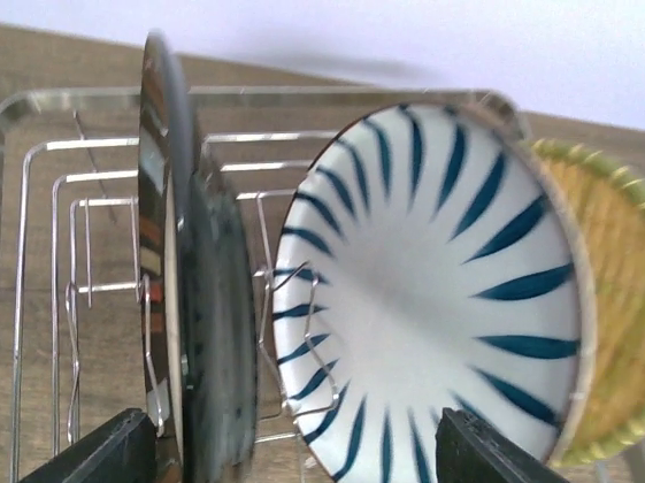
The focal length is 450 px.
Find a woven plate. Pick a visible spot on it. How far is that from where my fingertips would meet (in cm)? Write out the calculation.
Where the fingertips would meet: at (297, 437), depth: about 9.5 cm
Woven plate: at (615, 204), depth: about 20.9 cm
Forward = object depth - fingertip depth = 20.9 - 9.5 = 11.4 cm
Right of the fingertips: about 15.2 cm
Down from the fingertips: about -6.8 cm
Straight-line distance = sqrt(forward^2 + right^2 + down^2) = sqrt(11.4^2 + 15.2^2 + (-6.8)^2) = 20.2 cm
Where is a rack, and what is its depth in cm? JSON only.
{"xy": [91, 200], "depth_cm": 33.4}
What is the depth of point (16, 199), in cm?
32.5
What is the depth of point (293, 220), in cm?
29.3
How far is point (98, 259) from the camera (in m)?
0.322
